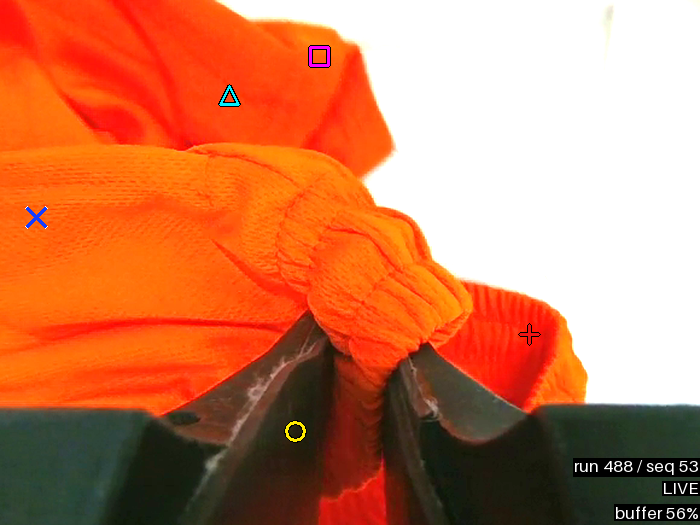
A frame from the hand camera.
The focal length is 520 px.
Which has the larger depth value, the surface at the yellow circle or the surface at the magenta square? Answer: the surface at the magenta square
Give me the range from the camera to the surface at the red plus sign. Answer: 8.0 inches
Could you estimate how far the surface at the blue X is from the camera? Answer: 5.6 inches
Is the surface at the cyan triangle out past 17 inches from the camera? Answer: no
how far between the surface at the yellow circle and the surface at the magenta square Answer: 6.5 inches
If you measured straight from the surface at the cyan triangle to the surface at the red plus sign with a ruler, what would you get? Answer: 6.1 inches
